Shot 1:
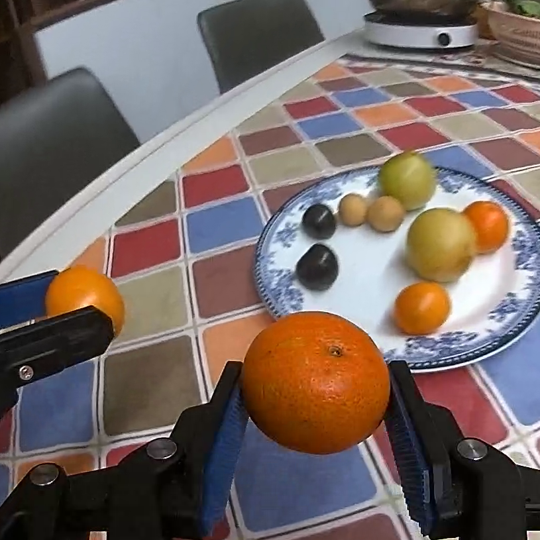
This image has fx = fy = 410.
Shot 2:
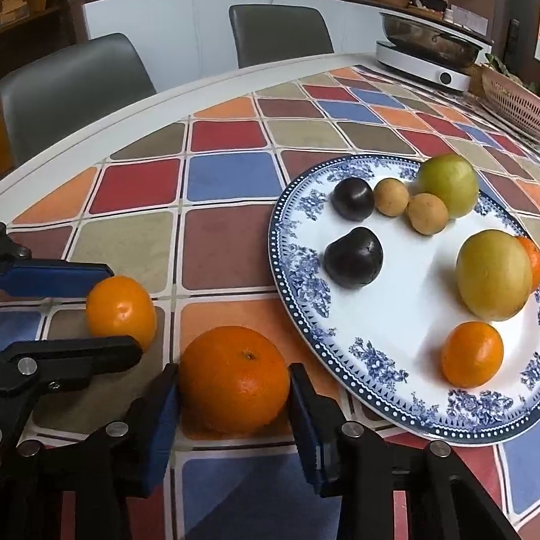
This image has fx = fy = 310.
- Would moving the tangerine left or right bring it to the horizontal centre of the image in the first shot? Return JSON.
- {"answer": "left"}
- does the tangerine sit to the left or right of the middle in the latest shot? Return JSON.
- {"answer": "left"}
